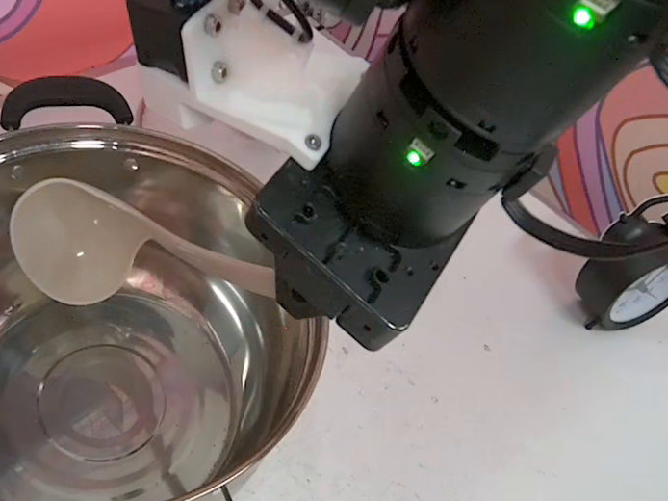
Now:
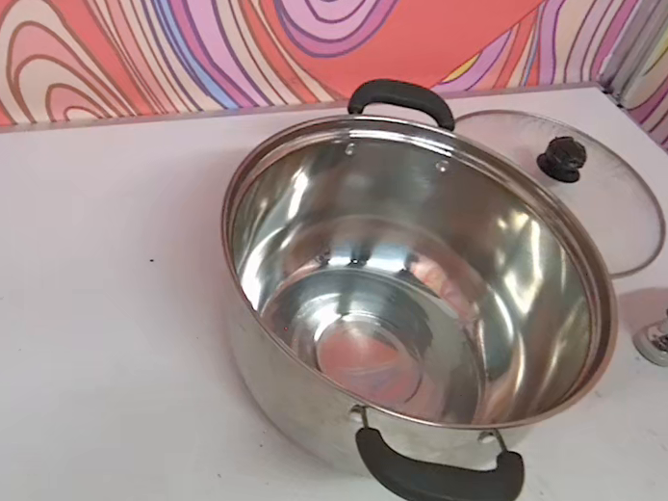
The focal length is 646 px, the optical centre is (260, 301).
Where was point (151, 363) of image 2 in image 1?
out of view
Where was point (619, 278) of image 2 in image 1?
hidden
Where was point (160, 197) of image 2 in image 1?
out of view
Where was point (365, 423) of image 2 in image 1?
out of view
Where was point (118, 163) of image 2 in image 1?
out of view
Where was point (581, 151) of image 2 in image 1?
hidden
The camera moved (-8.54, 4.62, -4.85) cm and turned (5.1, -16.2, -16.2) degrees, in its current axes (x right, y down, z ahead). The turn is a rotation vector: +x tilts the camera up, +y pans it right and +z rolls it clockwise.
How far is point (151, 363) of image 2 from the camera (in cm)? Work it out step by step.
Same point in image 1: out of view, so can't triangulate
Depth ≈ 47.3 cm
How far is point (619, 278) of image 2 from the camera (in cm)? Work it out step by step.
Same point in image 1: hidden, so can't triangulate
Depth ≈ 61.0 cm
